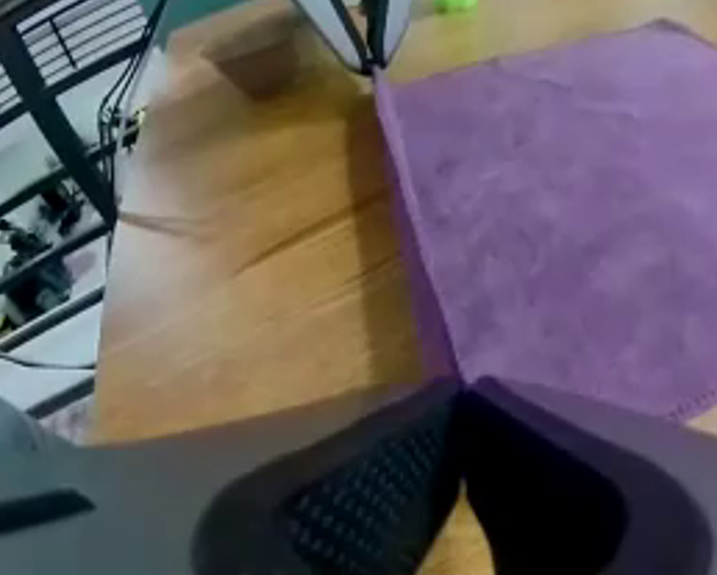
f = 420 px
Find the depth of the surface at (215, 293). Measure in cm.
22.2 cm
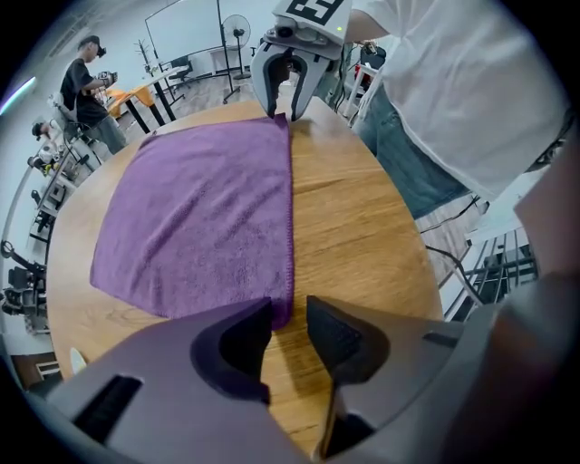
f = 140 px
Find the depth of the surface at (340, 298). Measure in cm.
11.0 cm
